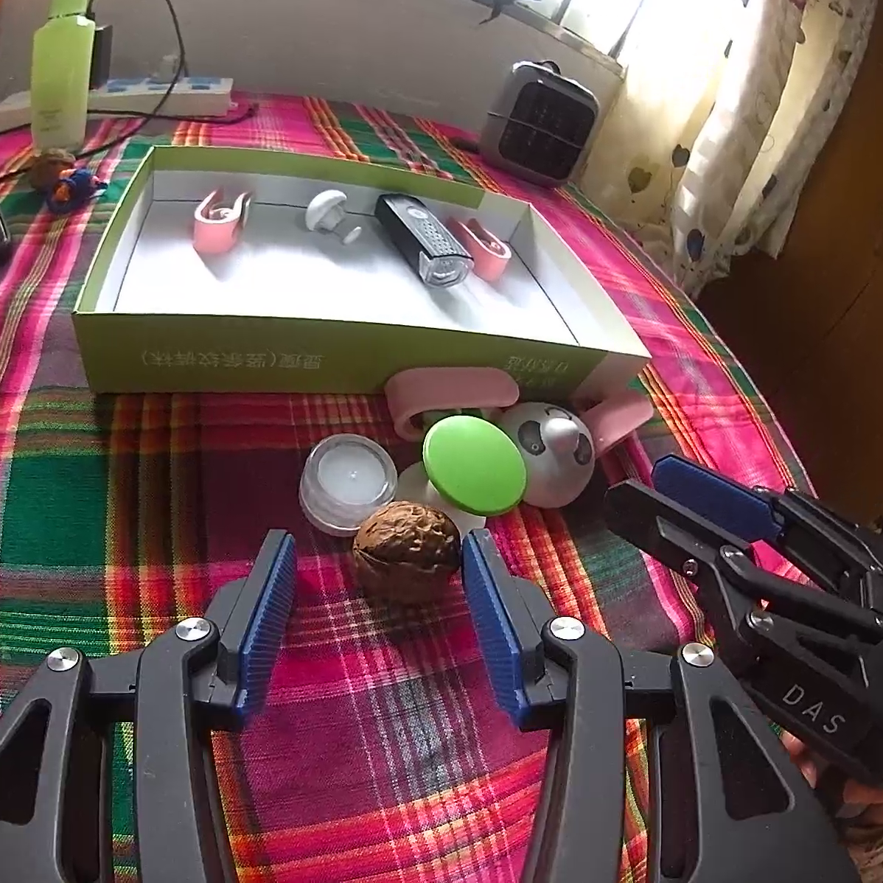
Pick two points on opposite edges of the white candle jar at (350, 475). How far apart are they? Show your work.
Physical size ≈ 3.0 cm
Edge pixels: (305, 515), (382, 447)
Size in pixels = √((382 - 305)² + (515 - 447)²) = 103 px
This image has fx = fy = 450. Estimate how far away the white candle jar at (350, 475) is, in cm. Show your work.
Depth = focal length · physical size / size in pixels = 450 · 3.0 / 103 = 13.1 cm
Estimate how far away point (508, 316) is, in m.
0.23
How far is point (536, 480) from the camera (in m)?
0.16
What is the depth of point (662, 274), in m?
0.40
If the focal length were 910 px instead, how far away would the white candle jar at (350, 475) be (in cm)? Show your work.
Depth = focal length · physical size / size in pixels = 910 · 3.0 / 103 = 26.5 cm
